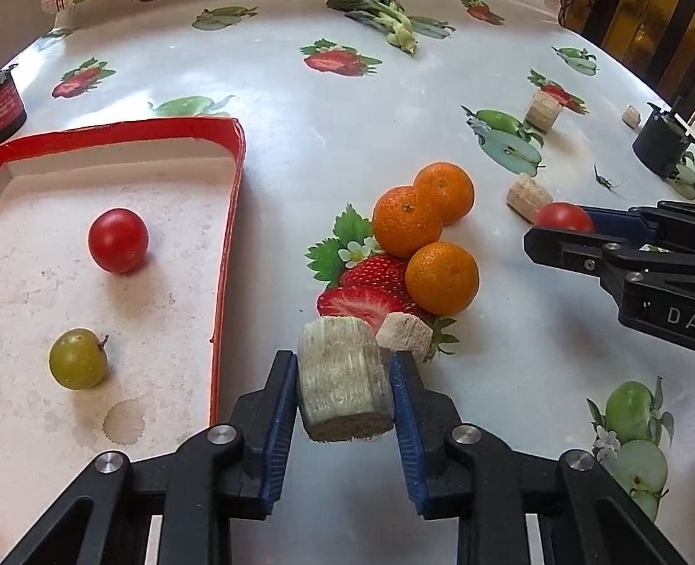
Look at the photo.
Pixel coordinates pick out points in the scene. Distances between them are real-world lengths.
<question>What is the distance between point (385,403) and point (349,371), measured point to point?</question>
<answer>Approximately 1.4 cm.</answer>
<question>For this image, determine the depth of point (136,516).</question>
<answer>Approximately 6.2 cm.</answer>
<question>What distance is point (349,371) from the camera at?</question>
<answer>Approximately 10.5 cm.</answer>
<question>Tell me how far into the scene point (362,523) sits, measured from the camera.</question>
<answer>Approximately 13.0 cm.</answer>
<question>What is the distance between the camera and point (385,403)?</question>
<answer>Approximately 10.3 cm.</answer>
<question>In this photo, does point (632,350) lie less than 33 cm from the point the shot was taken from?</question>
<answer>Yes.</answer>
